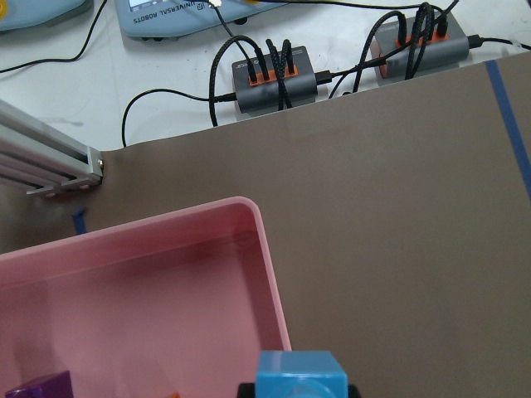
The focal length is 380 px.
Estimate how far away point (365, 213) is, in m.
0.34
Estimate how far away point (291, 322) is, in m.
0.33
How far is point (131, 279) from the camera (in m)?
0.35
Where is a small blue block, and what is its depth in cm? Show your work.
Position in the image: (300, 372)
Opposite edges: (256, 374), (345, 374)
Span in pixels = 345 - 256 = 89 px
Real span ≈ 2.9 cm
Distance from the camera = focal length * real span / span in pixels = 380 * 2.9 / 89 = 12.4 cm
